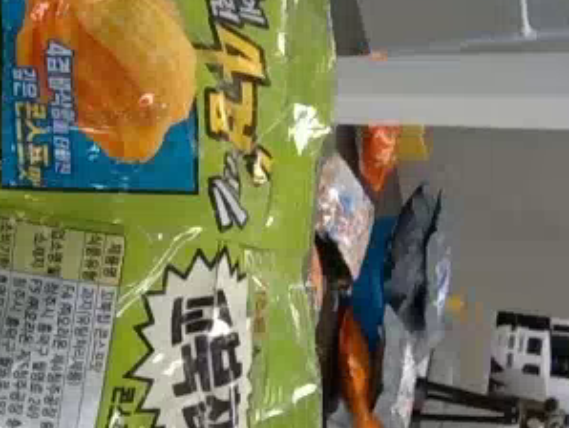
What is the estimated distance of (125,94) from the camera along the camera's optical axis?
0.162m

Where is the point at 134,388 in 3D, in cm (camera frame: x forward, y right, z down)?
(17.7, -3.5, 4.1)

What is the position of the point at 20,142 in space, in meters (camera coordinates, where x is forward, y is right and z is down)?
(0.157, -0.057, -0.015)

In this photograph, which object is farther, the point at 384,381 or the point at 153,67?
the point at 384,381

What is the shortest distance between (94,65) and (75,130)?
0.58 inches

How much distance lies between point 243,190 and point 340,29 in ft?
3.771

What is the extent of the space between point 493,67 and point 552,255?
1923 millimetres

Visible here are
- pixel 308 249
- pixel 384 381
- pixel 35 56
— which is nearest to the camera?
pixel 35 56

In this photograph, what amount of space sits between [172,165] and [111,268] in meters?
0.027

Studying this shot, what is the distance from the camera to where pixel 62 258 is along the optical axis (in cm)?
16.5

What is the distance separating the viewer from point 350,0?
136.0cm

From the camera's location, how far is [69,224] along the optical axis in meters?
0.164

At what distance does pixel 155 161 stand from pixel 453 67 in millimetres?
93

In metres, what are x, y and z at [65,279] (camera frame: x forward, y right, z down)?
(0.166, -0.049, 0.015)

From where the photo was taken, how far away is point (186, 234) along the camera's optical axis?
0.575ft

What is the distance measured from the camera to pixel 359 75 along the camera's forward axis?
223mm

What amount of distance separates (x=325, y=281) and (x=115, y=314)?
102.6 centimetres

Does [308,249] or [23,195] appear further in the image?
[308,249]

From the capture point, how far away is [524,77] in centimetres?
20.6

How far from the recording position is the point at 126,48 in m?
0.161

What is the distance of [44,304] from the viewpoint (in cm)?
16.6

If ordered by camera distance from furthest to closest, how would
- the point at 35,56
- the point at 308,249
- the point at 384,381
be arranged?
the point at 384,381, the point at 308,249, the point at 35,56
